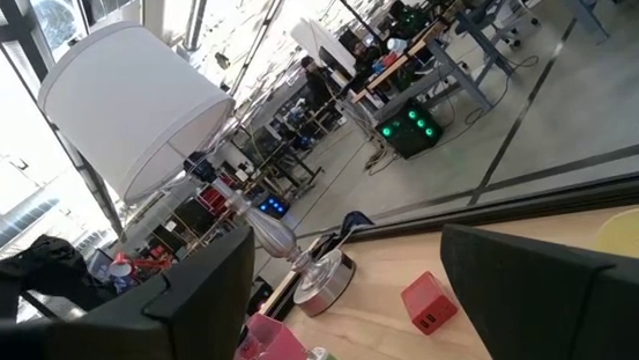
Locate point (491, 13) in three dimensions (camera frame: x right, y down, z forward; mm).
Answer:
(1504, -1453, 3253)

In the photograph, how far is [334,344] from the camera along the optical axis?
538 millimetres

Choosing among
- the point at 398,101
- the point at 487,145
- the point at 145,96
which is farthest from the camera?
the point at 398,101

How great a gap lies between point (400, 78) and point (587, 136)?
177.6 centimetres

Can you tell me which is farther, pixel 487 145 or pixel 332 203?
pixel 332 203

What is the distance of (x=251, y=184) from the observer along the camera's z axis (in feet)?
16.480

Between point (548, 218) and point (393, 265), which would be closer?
point (548, 218)

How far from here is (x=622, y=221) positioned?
23.0 centimetres

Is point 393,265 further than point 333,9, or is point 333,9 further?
point 333,9

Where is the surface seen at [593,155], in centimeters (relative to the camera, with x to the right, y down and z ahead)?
(129.5, -11.5, 176.0)

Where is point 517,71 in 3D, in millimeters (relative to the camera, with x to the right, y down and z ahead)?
(1762, -969, 3326)

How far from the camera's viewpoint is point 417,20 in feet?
9.773

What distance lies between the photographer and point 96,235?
469.9 cm

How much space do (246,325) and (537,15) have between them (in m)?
4.609

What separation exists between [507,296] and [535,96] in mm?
3081

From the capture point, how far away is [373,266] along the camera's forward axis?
0.624 meters

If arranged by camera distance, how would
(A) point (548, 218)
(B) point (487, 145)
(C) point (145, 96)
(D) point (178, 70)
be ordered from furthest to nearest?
(B) point (487, 145)
(D) point (178, 70)
(C) point (145, 96)
(A) point (548, 218)

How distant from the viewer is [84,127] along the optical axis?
0.556 meters

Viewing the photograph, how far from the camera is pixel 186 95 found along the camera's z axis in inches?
22.21

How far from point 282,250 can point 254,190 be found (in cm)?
446.4

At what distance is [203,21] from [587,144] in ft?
11.954

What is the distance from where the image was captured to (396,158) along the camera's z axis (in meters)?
4.017

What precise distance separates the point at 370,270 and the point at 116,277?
7.203 ft
